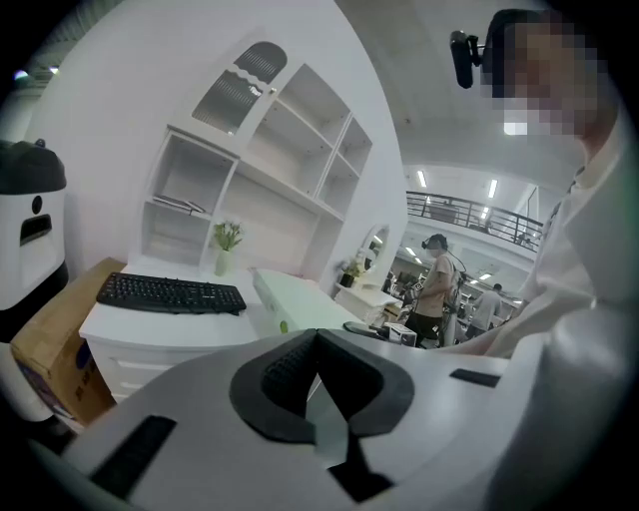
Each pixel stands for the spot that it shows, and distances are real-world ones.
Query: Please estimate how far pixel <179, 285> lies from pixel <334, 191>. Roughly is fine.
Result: That's roughly 41in.
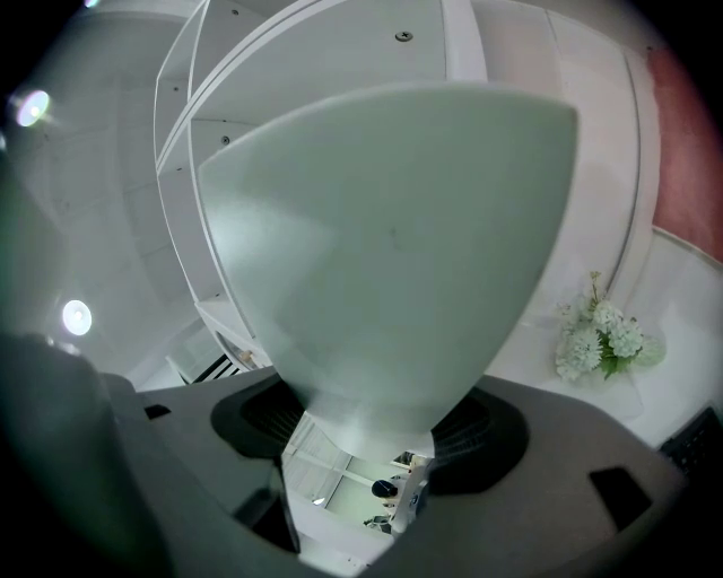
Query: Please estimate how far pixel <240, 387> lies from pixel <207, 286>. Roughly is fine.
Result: That's roughly 23in.
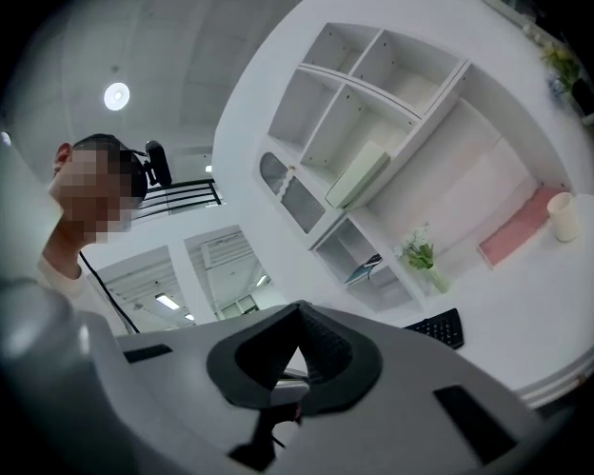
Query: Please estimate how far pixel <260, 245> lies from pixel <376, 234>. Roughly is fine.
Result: That's roughly 52in.
